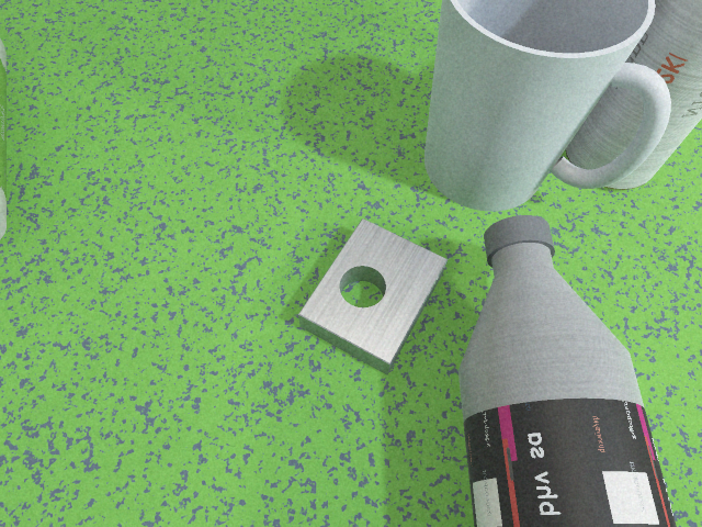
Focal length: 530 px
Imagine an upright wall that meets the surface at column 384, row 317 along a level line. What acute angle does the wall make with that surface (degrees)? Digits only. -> 90
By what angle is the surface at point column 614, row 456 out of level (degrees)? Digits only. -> 11
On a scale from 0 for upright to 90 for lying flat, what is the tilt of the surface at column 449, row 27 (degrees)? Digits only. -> 4
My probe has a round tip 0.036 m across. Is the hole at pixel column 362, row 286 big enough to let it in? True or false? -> false
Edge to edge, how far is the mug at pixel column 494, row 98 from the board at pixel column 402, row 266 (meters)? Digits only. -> 0.044
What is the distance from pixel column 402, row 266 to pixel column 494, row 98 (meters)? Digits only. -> 0.087
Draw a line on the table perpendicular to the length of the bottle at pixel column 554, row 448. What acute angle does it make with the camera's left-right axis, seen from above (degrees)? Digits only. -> 2
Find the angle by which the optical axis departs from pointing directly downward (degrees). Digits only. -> 28
